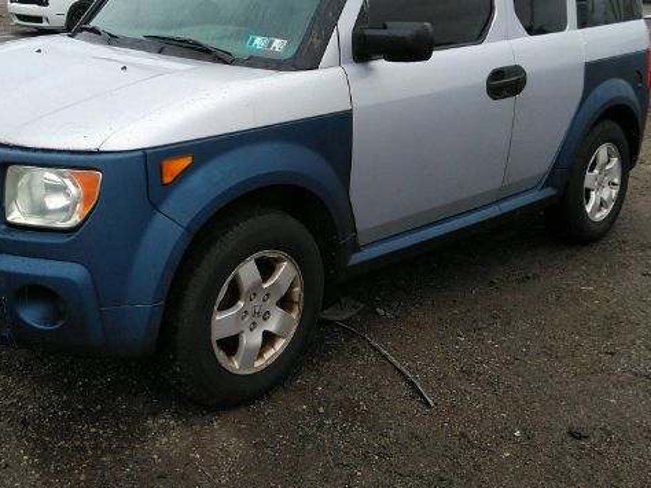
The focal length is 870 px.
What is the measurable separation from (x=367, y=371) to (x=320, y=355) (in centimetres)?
24

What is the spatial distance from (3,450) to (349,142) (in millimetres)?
1760

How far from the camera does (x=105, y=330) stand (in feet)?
9.73

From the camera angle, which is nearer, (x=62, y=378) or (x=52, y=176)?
(x=52, y=176)

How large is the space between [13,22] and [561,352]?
16.8m

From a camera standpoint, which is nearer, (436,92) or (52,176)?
(52,176)

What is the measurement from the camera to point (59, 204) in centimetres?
290

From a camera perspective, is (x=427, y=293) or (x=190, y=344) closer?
(x=190, y=344)

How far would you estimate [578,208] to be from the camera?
17.0 feet

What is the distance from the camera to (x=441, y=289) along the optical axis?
15.5ft

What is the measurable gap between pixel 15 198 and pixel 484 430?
1938 mm

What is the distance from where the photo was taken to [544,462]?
3229 millimetres

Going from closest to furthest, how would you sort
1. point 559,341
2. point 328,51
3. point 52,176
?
point 52,176
point 328,51
point 559,341

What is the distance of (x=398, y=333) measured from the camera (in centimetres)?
418

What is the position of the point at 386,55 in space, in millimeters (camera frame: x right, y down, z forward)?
(246, -756, 3442)

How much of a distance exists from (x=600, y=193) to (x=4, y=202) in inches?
148

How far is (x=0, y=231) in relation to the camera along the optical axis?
116 inches

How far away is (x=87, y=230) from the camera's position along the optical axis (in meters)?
2.87

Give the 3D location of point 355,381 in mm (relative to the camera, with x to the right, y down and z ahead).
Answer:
(123, 576, 3726)

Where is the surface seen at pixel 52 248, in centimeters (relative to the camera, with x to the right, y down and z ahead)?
(-92, 1, 289)

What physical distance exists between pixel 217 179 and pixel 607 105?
292 cm

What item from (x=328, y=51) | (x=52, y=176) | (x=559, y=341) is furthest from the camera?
(x=559, y=341)

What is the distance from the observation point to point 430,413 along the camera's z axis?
352 cm
